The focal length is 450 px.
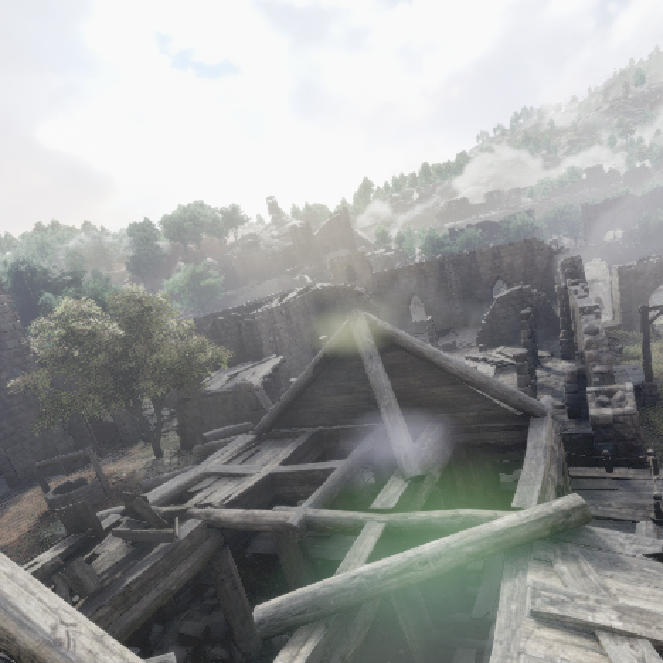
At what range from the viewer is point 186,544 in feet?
28.7

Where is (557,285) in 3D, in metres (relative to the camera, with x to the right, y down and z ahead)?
(13.59, -2.64, 26.42)

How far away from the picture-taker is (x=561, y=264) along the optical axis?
87.2 ft

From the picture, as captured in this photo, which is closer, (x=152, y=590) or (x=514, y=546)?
(x=514, y=546)

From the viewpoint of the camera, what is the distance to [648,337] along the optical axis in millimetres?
19055

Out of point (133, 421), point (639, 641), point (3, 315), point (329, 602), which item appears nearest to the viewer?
point (639, 641)

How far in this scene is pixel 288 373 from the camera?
3301 cm

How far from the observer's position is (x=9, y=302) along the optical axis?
23136mm

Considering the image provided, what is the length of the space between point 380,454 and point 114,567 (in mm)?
6911

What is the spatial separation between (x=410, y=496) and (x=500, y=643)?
161 inches

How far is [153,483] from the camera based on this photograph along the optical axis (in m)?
13.6

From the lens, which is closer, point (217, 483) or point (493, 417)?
point (493, 417)

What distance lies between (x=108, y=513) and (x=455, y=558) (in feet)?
29.4

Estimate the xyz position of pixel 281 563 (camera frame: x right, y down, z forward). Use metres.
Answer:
(-1.28, 6.08, 11.39)

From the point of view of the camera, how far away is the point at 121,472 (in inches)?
765

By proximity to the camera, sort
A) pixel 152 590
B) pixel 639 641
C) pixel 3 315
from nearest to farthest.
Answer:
pixel 639 641
pixel 152 590
pixel 3 315

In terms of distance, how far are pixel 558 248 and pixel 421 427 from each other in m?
34.5

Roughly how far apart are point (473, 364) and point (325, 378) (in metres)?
19.0

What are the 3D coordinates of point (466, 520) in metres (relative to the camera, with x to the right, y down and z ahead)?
(2.19, 3.06, 6.85)

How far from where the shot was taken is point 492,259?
41.7 metres

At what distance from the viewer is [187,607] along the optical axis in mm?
11348

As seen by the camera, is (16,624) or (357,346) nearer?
(16,624)

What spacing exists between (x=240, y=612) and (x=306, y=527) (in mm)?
3171
